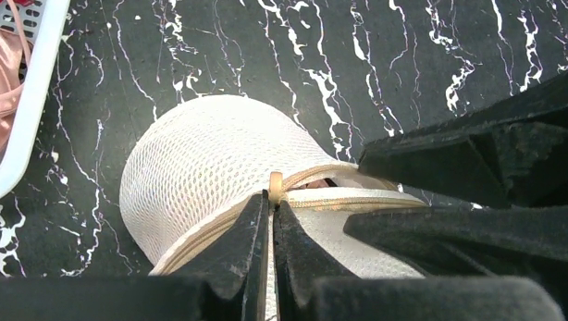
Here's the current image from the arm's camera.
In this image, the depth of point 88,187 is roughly 35 cm.
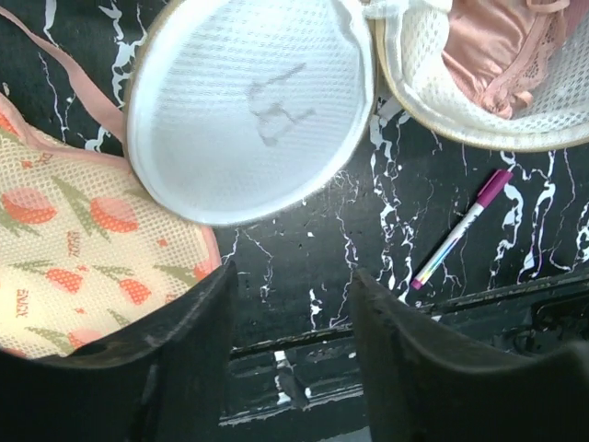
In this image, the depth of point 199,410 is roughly 10 cm.
